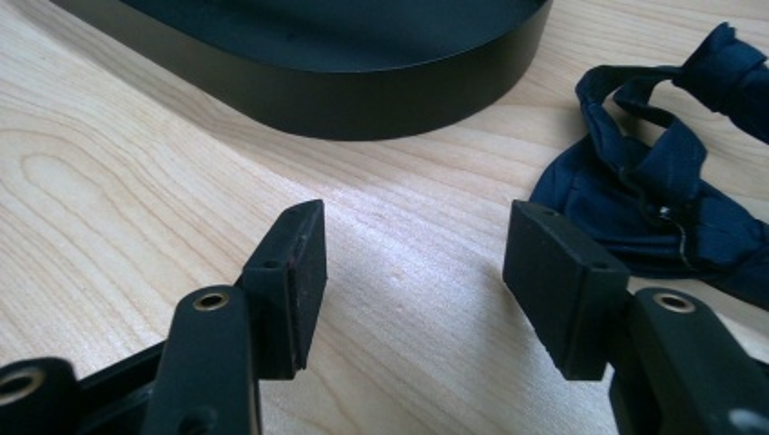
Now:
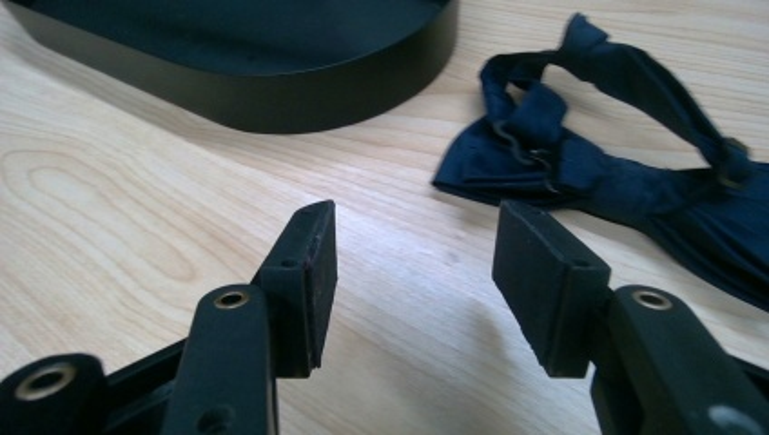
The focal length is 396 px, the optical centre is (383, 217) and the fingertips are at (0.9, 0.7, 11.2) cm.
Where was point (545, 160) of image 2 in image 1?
[677, 222]
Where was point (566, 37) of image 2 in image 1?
[700, 52]
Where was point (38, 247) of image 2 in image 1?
[27, 258]
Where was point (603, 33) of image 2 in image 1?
[760, 55]
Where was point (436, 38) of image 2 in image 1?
[524, 41]
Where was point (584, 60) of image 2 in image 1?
[727, 88]
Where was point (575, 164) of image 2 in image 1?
[719, 231]
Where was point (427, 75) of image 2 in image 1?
[507, 82]
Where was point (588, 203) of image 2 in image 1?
[721, 278]
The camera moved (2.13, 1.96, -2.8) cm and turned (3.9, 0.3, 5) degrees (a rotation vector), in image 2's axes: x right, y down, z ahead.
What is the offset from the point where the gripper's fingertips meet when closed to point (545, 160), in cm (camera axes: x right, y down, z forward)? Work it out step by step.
Same point in image 1: (677, 222)
Lens distortion: small
Corrected for the turn = (677, 222) rotated by (-3.9, -0.3, -5) degrees = (675, 223)
Shift in x = 675 - 545 = 130 px
Pixels from centre = 675 - 383 = 292 px
Depth = (focal length · move right - pixels from centre · move ahead) / shift = (396 · 2.13 - 292 · (-2.8)) / 130 = (843.48 - (-817.6)) / 130 = 1661.08 / 130 = 12.8 cm
Right of the camera = (x - centre x) · depth / focal length = (545 - 383) · 12.8 / 396 = 5.2 cm
Down from the camera = (y - centre y) · depth / focal length = (160 - 217) · 12.8 / 396 = -1.8 cm
From the fingertips = (right, down, depth) - fingertips = (5.2, -1.8, 12.8) - (0.9, 0.7, 11.2) = (4.3, -2.5, 1.6) cm
Between the fingers? no
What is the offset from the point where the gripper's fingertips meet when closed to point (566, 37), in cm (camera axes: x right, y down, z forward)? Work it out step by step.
Same point in image 1: (700, 52)
Lens distortion: small
Corrected for the turn = (700, 52) rotated by (-3.9, -0.3, -5) degrees = (674, 58)
Shift in x = 674 - 566 = 108 px
Pixels from centre = 674 - 383 = 291 px
Depth = (focal length · move right - pixels from centre · move ahead) / shift = (396 · 2.13 - 291 · (-2.8)) / 108 = (843.48 - (-814.8)) / 108 = 1658.28 / 108 = 15.4 cm
Right of the camera = (x - centre x) · depth / focal length = (566 - 383) · 15.4 / 396 = 7.1 cm
Down from the camera = (y - centre y) · depth / focal length = (37 - 217) · 15.4 / 396 = -7.0 cm
From the fingertips = (right, down, depth) - fingertips = (7.1, -7.0, 15.4) - (0.9, 0.7, 11.2) = (6.2, -7.7, 4.2) cm
Between the fingers? no
